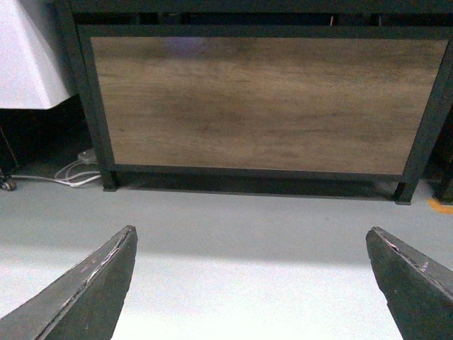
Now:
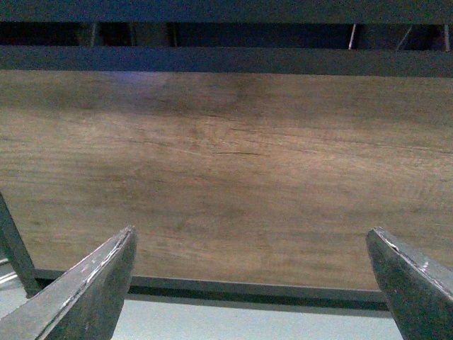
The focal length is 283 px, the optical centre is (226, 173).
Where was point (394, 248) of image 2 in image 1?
on the gripper
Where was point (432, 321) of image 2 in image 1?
on the gripper
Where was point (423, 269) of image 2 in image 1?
on the gripper
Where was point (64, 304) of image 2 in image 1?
on the gripper
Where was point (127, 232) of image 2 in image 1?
on the gripper
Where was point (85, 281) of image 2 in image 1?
on the gripper
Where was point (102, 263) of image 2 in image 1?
on the gripper
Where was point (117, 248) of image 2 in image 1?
on the gripper
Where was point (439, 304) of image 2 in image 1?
on the gripper
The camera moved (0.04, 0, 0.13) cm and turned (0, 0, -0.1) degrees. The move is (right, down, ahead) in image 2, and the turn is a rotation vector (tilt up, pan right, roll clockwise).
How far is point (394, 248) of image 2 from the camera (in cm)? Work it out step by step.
Match in image 1: it moves with the camera, so can't triangulate
Depth by eye ≈ 8.5 cm
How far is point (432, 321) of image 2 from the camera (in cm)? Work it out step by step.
Match in image 1: it moves with the camera, so can't triangulate
Depth by eye ≈ 7.3 cm
